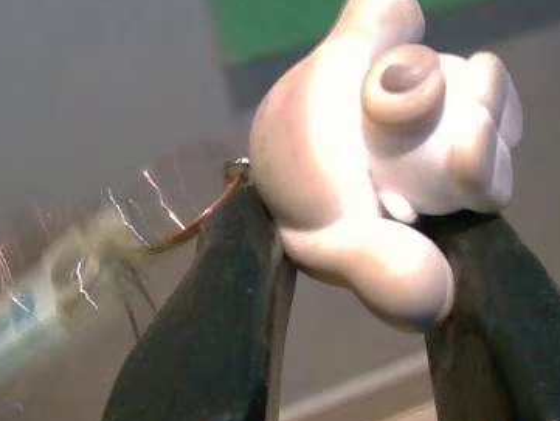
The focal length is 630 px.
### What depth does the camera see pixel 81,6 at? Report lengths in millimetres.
457 millimetres.

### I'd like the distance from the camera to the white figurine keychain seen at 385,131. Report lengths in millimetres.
77 millimetres.

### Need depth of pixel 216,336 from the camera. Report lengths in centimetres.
6 centimetres.

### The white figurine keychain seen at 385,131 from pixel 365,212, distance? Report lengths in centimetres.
1 centimetre.

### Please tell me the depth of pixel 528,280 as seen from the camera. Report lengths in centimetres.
7 centimetres.

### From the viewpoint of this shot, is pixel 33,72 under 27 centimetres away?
No.

